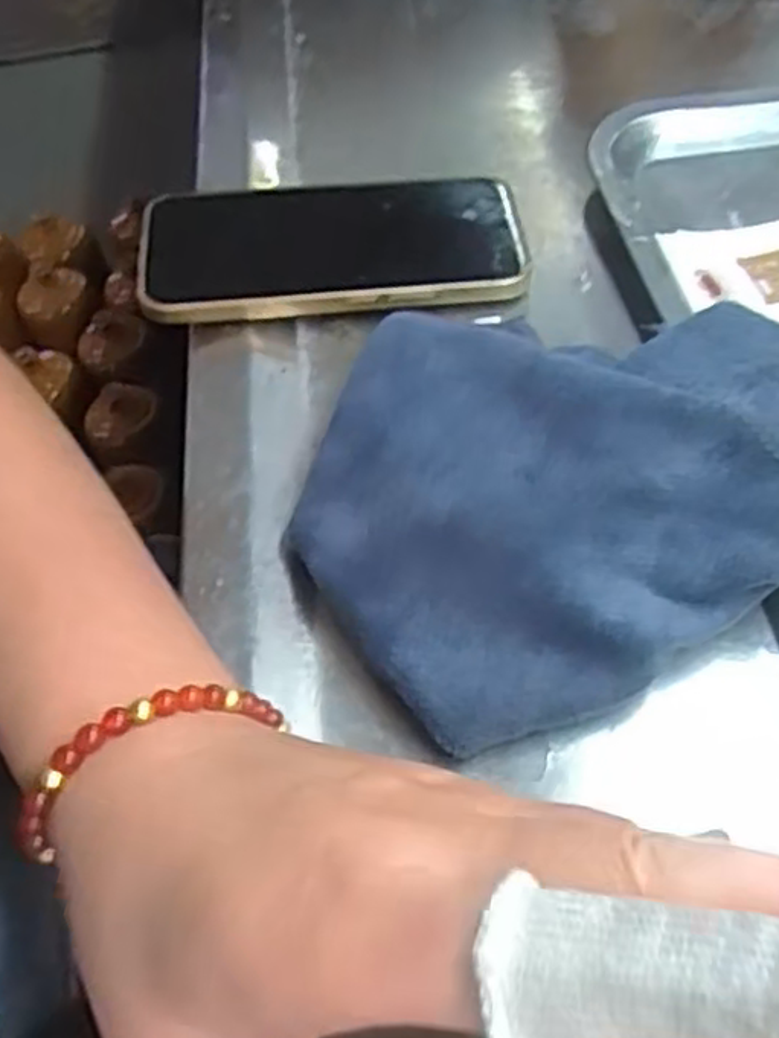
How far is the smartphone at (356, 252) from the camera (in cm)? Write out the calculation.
Edges: (135, 264), (524, 240)
True size across the view ~ 16.5 cm
Size in the image = sqrt((524 - 135)**2 + (264 - 240)**2) = 390 px
Focal length ~ 950 px
Distance from the camera = focal length * true size / size in the image = 950 * 16.5 / 390 = 40.2 cm
